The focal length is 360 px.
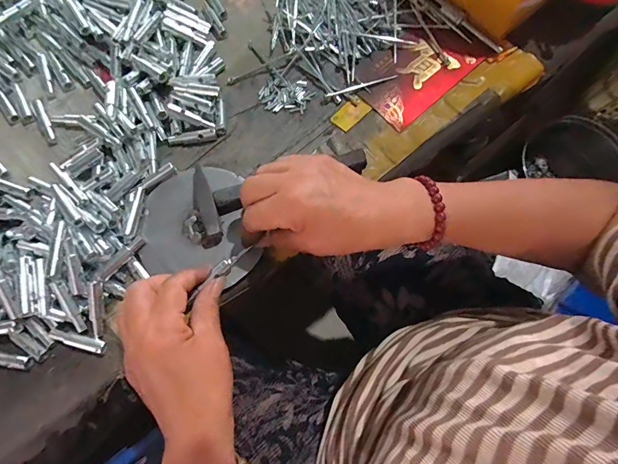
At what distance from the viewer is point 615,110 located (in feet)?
3.483

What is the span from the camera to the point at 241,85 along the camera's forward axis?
41.2 centimetres

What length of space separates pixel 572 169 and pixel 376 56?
37.90 inches

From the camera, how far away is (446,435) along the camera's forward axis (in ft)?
0.872

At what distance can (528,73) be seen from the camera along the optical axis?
0.430 meters

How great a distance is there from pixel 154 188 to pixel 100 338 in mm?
150

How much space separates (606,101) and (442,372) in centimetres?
116.3

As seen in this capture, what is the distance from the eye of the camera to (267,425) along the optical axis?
412 mm

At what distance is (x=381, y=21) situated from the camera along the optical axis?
0.440 metres

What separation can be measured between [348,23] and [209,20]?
16.6cm

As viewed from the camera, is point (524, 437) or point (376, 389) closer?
point (524, 437)

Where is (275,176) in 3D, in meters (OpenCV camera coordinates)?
(-0.028, -0.046, 0.296)

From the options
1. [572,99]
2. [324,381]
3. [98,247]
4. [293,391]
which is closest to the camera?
[98,247]

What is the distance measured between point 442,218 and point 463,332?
0.174 meters

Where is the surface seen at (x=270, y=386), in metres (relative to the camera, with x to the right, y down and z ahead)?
(-0.046, 0.186, 0.437)

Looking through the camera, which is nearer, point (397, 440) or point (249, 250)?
point (397, 440)

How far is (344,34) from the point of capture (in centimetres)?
42.6

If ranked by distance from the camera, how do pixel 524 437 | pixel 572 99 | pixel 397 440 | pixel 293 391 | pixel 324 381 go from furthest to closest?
pixel 572 99, pixel 324 381, pixel 293 391, pixel 397 440, pixel 524 437

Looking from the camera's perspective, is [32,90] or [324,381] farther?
[324,381]

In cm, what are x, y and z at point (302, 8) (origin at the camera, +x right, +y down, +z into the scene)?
(-0.8, -27.0, 43.8)

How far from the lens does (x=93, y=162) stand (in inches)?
14.40

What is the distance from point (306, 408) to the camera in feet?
1.454

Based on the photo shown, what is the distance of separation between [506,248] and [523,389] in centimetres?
13.5
